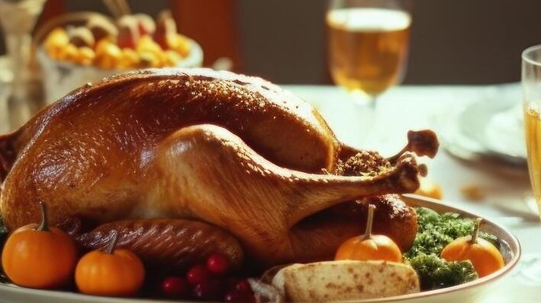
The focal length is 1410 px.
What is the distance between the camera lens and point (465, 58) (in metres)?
3.90

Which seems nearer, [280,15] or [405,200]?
[405,200]

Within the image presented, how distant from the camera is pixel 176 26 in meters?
2.73

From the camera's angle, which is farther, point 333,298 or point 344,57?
point 344,57

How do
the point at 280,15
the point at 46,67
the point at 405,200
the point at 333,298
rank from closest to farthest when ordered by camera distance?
the point at 333,298, the point at 405,200, the point at 46,67, the point at 280,15

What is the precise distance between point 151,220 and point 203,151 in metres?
0.09

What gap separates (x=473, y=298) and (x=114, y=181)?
1.17 ft

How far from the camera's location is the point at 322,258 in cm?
135

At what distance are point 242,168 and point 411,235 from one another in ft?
0.65

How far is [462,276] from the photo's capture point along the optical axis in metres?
1.31

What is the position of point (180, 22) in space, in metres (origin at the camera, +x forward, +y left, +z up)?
(2.73, 0.17, 0.25)

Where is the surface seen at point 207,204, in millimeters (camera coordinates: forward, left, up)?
(1309, 59, -50)

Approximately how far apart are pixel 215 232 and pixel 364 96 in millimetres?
704

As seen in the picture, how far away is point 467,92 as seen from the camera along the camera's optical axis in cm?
224

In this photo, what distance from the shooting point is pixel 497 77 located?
3.92 m

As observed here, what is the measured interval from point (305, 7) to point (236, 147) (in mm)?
2554

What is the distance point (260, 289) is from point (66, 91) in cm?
70

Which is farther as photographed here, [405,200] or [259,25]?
[259,25]

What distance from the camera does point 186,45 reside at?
6.38ft

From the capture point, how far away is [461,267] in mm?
1311

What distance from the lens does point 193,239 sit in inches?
51.7

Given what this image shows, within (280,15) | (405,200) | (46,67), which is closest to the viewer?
(405,200)

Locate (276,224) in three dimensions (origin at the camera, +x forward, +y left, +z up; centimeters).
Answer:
(132, -1, -7)
